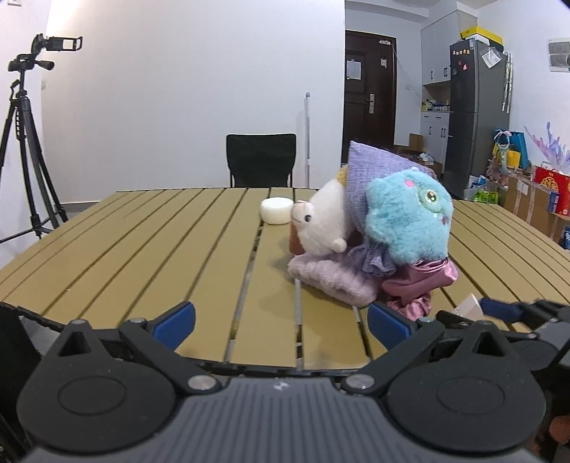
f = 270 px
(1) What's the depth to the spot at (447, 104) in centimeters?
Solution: I'd estimate 297.9 cm.
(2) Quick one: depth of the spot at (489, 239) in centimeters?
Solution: Around 43.7 cm.
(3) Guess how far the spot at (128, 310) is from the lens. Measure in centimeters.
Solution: Somewhere near 25.1 cm.
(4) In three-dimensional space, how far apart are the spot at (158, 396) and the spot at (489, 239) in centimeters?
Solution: Straight line: 59.2 cm.
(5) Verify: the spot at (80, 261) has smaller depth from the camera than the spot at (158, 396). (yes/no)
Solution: No
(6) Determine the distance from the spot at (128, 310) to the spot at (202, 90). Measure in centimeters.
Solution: Estimated: 183.1 cm.
